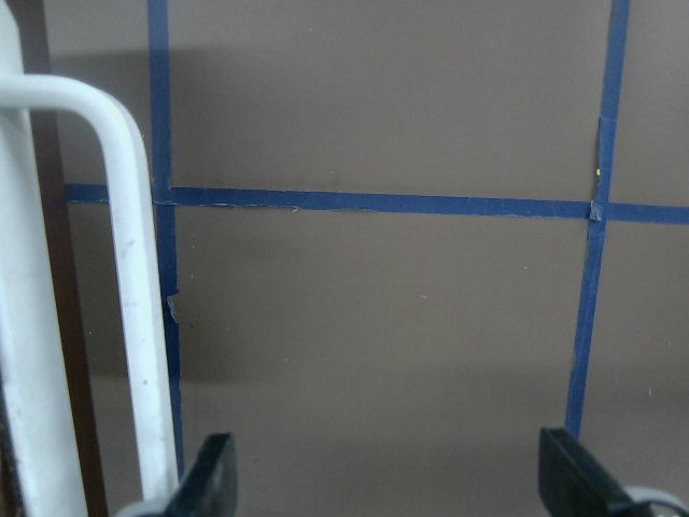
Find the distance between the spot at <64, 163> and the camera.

The camera is 26.1 centimeters from the spot at <64, 163>.

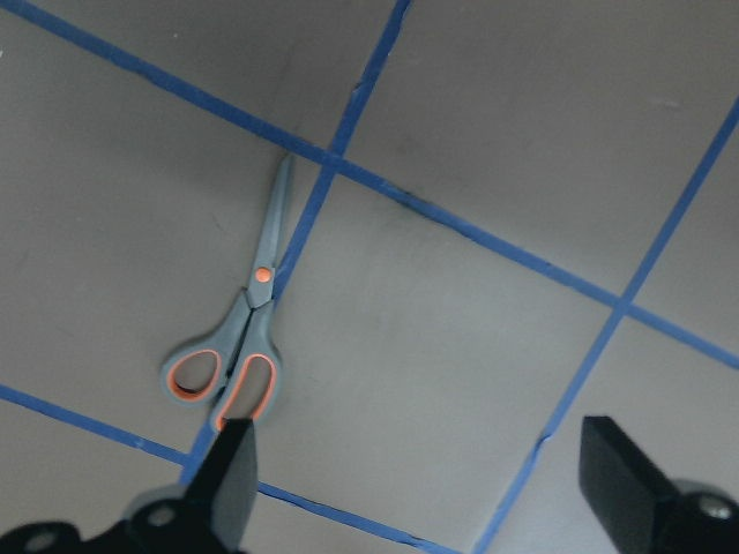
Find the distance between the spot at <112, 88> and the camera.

The camera is 33.6 centimeters from the spot at <112, 88>.

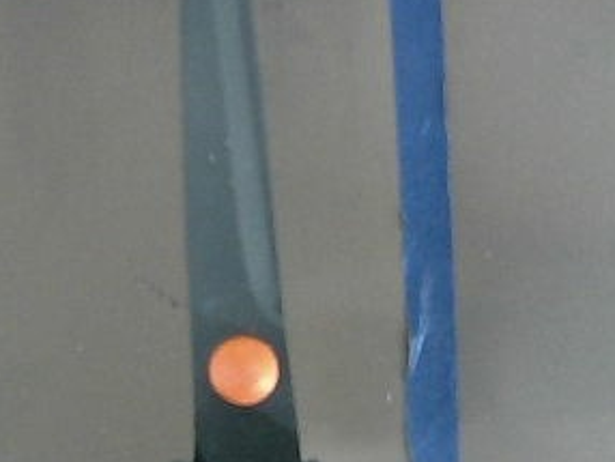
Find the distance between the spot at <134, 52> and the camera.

The camera is 19.8 centimeters from the spot at <134, 52>.

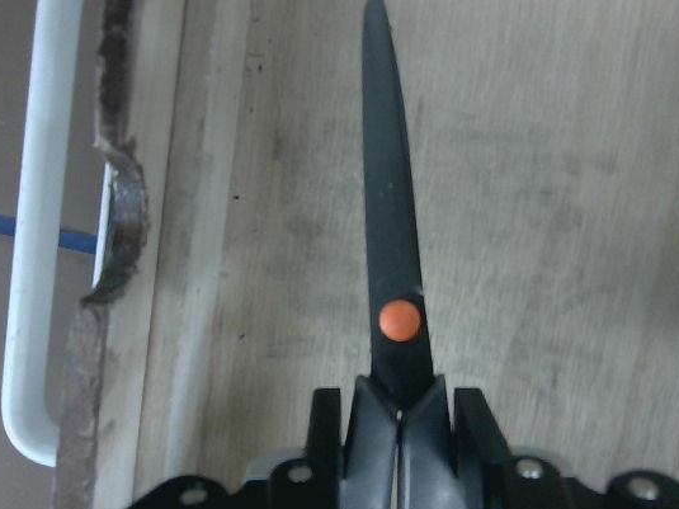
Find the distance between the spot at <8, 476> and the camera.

The camera is 32.5 centimeters from the spot at <8, 476>.

